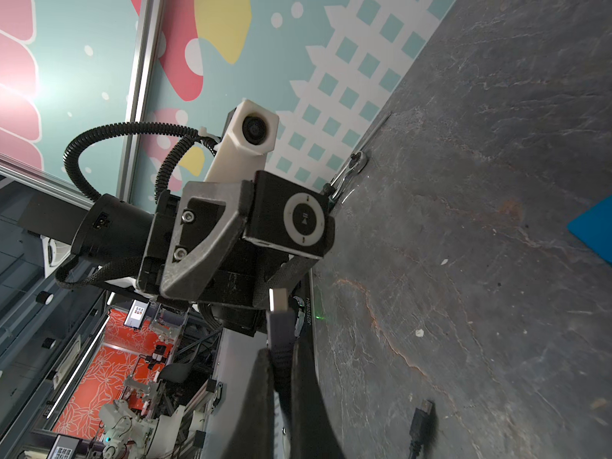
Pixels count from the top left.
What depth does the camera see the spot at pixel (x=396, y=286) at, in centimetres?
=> Approximately 27.4 cm
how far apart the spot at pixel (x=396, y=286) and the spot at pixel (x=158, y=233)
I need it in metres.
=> Approximately 0.226 m
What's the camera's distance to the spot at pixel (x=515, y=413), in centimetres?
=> Approximately 16.3 cm
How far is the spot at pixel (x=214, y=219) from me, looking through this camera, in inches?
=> Approximately 5.8 in
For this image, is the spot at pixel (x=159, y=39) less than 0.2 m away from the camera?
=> Nope
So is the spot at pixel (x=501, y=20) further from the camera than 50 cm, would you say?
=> Nope
